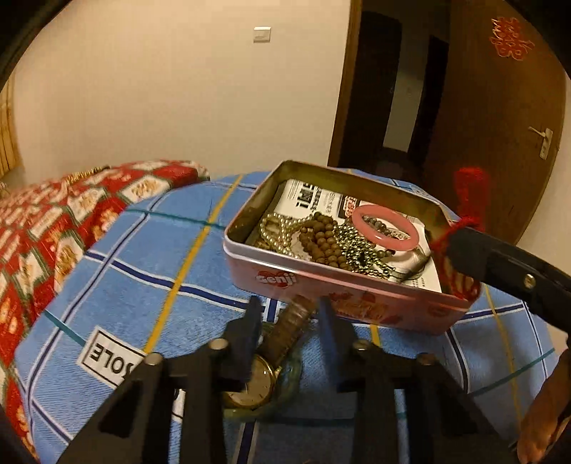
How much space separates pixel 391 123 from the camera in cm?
234.3

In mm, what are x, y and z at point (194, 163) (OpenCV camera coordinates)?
(-224, -199, 468)

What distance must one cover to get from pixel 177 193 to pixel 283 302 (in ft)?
0.594

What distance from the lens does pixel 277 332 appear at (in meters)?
0.112

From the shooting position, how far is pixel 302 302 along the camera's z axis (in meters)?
0.117

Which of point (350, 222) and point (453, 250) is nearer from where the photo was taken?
point (453, 250)

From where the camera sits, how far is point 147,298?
14.3 cm

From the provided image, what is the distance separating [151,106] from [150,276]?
4.425 feet

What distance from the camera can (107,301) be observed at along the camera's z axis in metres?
0.127

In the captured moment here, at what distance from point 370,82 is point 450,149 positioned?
5.379 ft

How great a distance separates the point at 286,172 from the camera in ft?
0.820

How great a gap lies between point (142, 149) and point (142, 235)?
1374mm

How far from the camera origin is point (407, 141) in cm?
249.9

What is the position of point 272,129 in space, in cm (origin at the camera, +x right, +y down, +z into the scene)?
(-8.3, -65.3, 110.7)

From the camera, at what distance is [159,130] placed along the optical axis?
1.039 m

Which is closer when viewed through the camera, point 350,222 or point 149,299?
point 149,299

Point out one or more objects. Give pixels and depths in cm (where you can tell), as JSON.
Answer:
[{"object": "red patterned quilt", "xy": [43, 228]}, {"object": "red cord", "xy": [468, 203]}, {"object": "brown door", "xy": [500, 107]}, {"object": "blue checked cloth", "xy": [143, 268], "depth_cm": 16.0}, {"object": "gold watch", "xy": [257, 386], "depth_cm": 9.8}, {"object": "open pink tin", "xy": [321, 286], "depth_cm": 13.7}]

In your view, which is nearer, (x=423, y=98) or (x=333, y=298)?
(x=333, y=298)
